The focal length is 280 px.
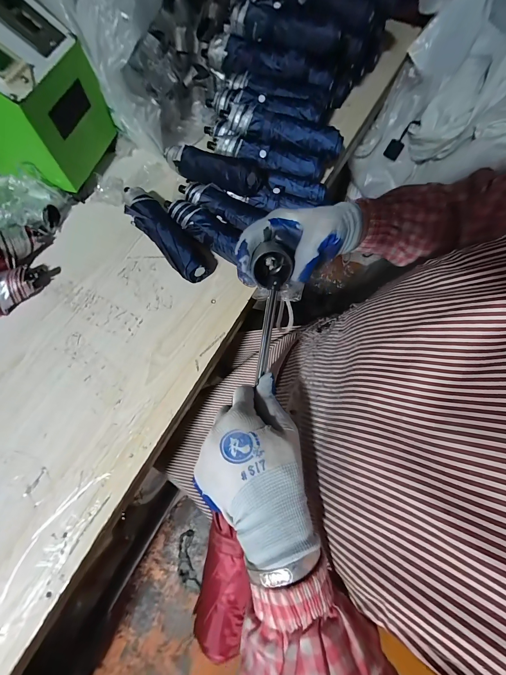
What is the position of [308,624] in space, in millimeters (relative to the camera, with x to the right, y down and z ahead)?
(36, 185, 178)

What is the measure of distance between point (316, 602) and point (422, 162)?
966 millimetres

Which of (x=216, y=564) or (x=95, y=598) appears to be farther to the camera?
(x=95, y=598)

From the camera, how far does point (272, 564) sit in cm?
19.1

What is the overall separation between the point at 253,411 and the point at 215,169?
0.415 m

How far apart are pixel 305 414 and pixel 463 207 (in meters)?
0.295

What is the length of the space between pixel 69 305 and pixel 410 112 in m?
0.892

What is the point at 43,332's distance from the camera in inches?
16.76

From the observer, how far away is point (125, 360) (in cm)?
42.0

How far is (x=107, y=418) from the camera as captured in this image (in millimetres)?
391

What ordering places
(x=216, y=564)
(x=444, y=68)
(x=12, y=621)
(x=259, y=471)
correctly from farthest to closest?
(x=444, y=68) → (x=12, y=621) → (x=216, y=564) → (x=259, y=471)

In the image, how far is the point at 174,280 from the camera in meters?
0.464

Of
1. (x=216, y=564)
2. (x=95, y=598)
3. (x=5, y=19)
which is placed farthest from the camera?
(x=95, y=598)

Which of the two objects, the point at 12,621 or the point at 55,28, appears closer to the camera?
the point at 12,621

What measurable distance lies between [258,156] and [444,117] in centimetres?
46.6

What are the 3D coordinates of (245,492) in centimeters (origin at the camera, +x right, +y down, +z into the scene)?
(-0.6, 11.8, 21.1)

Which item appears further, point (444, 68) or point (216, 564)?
point (444, 68)

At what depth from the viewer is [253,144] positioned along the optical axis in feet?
1.670

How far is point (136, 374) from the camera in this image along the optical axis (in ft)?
1.361

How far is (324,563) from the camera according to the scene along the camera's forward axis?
7.92 inches

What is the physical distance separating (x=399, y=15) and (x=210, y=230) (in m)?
0.802

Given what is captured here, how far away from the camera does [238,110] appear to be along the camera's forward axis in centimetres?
48.6

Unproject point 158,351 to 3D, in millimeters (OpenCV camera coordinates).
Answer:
(-146, 21, 426)
